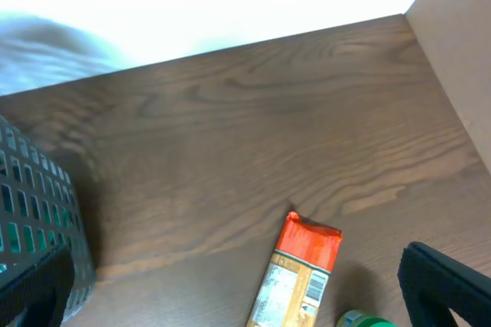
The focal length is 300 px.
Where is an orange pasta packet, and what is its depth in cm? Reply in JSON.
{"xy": [289, 298], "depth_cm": 40.5}
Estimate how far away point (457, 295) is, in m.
0.068
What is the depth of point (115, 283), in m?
0.430
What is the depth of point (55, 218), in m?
0.337
